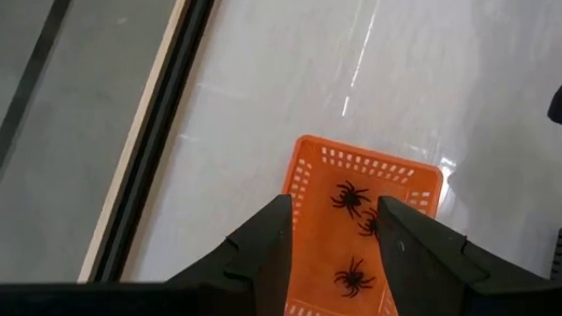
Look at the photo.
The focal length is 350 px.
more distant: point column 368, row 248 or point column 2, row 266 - Point column 2, row 266
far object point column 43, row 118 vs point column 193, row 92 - Point column 43, row 118
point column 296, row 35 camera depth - 34.2cm
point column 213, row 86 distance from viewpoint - 35.1cm
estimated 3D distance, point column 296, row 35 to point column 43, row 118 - 138.4cm
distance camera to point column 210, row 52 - 35.6cm
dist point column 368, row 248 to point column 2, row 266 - 152.2cm
